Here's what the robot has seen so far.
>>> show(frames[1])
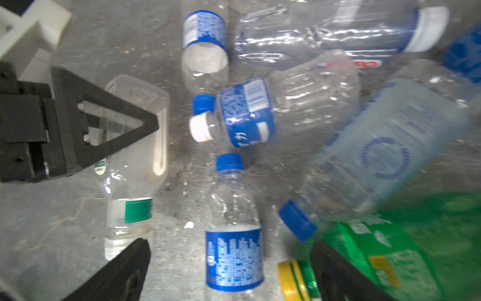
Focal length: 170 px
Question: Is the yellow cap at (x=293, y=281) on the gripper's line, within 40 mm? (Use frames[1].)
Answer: No.

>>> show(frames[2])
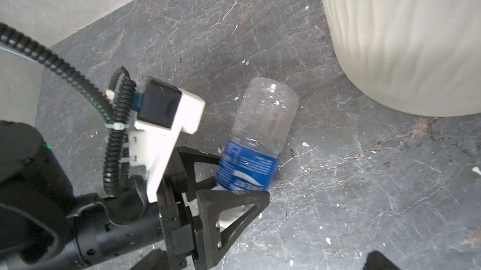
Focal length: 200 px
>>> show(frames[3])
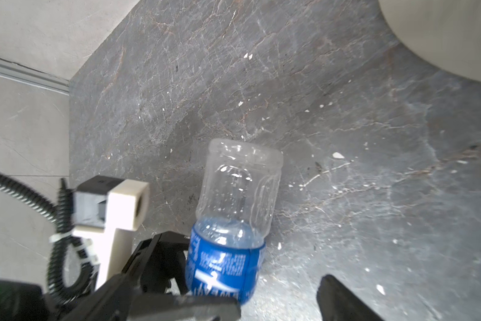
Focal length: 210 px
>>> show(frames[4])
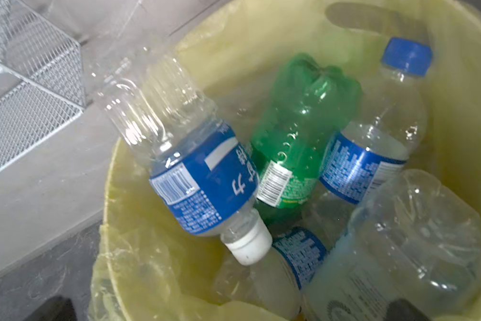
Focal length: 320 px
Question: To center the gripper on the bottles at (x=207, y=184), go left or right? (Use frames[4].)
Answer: Left.

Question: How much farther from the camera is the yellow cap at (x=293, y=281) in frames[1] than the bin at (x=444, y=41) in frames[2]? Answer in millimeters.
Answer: 37 mm.

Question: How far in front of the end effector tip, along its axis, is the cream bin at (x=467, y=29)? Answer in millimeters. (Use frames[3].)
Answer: 96 mm.

